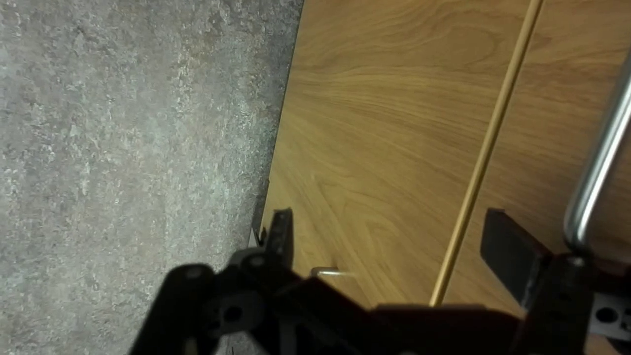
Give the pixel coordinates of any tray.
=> The camera can't see the tray from here.
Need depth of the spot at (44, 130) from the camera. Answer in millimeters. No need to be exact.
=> approximately 736 millimetres
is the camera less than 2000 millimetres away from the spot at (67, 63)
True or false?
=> true
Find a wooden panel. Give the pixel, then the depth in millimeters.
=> (394, 148), 286 millimetres
